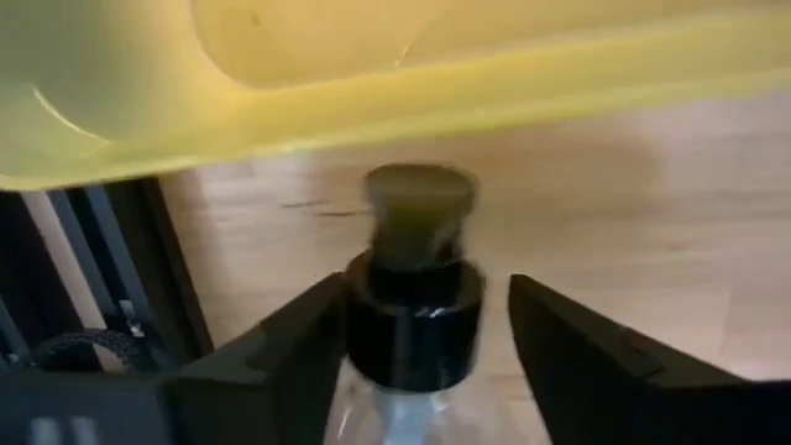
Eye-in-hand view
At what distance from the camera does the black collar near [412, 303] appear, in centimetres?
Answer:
around 8.1 cm
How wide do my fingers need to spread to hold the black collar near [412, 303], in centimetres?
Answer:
around 2.9 cm
